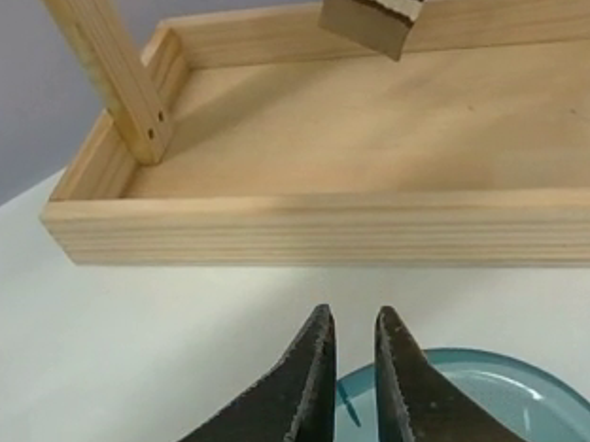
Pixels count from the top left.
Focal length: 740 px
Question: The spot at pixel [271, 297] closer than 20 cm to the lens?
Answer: no

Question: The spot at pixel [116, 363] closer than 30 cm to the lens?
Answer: no

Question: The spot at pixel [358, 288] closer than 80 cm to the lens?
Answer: yes

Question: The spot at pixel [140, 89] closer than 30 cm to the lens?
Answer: no

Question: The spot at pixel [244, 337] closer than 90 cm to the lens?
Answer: yes

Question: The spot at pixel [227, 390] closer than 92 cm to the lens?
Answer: yes

